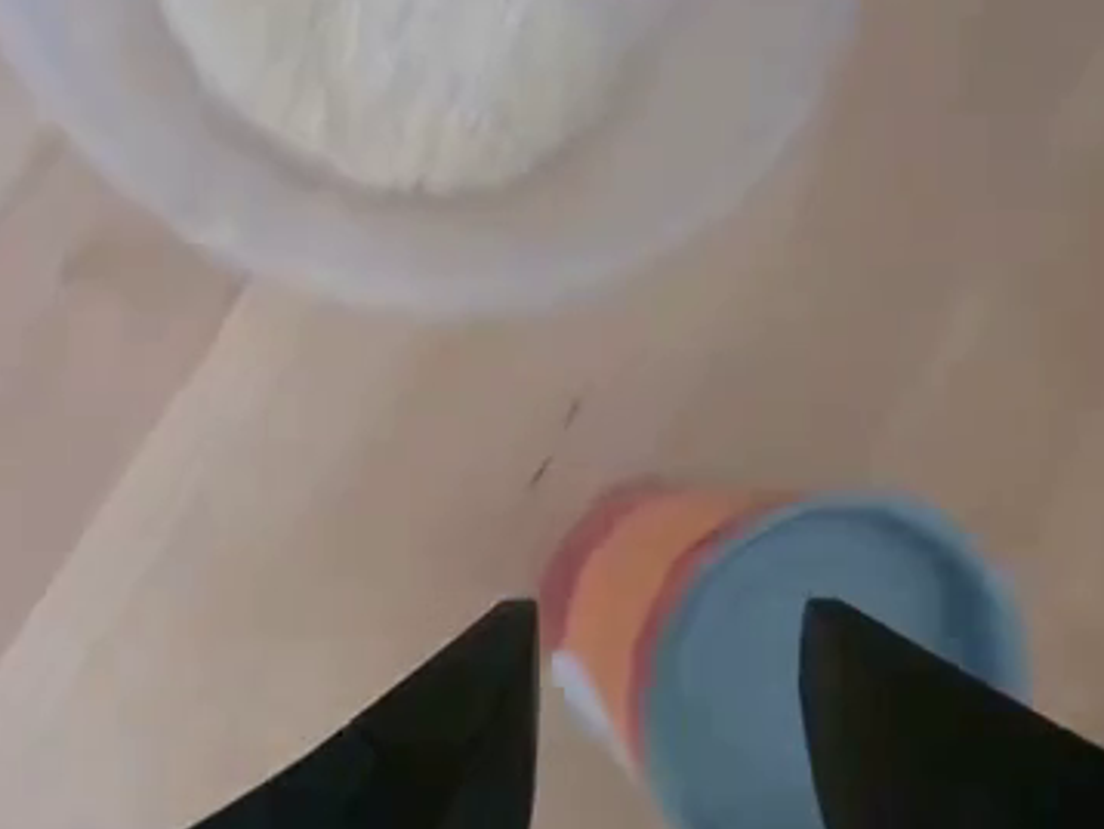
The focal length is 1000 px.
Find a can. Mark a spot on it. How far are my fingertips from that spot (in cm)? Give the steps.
Where the fingertips would meet: at (665, 638), depth ≈ 11.0 cm
Can: at (692, 565), depth ≈ 15.5 cm
Forward = object depth − fingertip depth = 15.5 − 11.0 = 4.5 cm
Right of the fingertips ≈ 0.8 cm
Down from the fingertips ≈ -0.3 cm
Distance = √(forward² + right² + down²) = √(4.5² + 0.8² + (-0.3)²) = 4.6 cm
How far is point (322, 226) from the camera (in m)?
0.21
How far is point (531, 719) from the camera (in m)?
0.09
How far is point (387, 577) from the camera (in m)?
0.22
